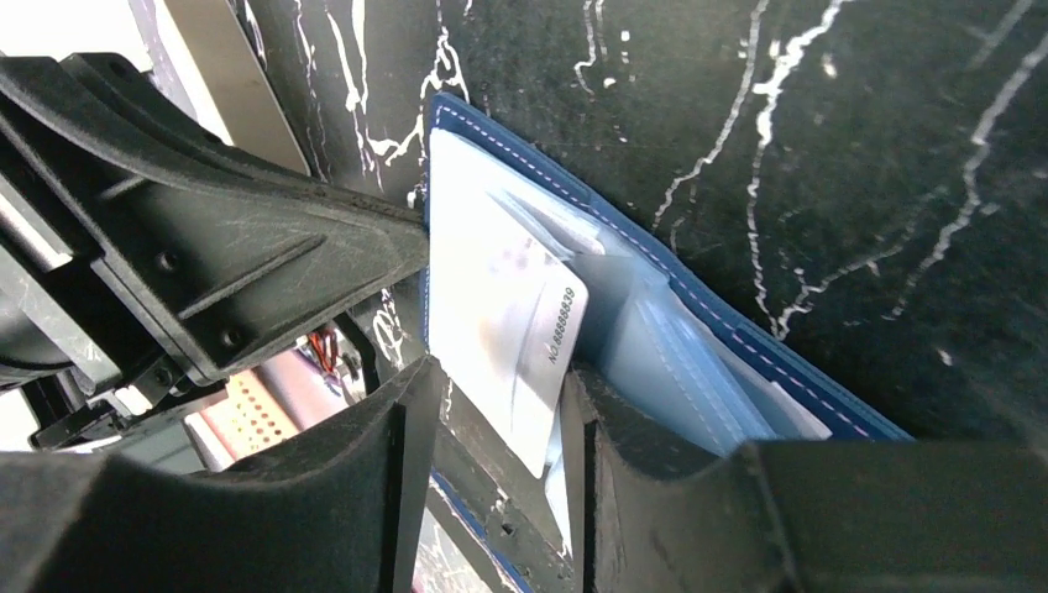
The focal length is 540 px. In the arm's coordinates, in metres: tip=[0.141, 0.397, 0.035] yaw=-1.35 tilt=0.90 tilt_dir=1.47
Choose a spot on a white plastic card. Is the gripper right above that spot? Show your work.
White plastic card: at (507, 293)
Spot straight below the gripper: (509, 358)
Offset right in the picture ≈ -0.003 m
Offset up in the picture ≈ 0.020 m
Picture right, in the arm's axes = (cos(yaw), sin(yaw)) = (cos(-1.35), sin(-1.35)) = (0.219, -0.976)
Picture up, in the arm's axes = (-sin(yaw), cos(yaw)) = (0.976, 0.219)
Move = offset right × picture right + offset up × picture up = -0.003 × (0.219, -0.976) + 0.020 × (0.976, 0.219) = (0.019, 0.007) m
Target = tip + move = (0.141, 0.397) + (0.019, 0.007) = (0.160, 0.404) m
Length of the move = √(0.019² + 0.007²) = 0.02025 m
Lined up (within 0.02 m)? 0.02025 ≥ 0.02, so no
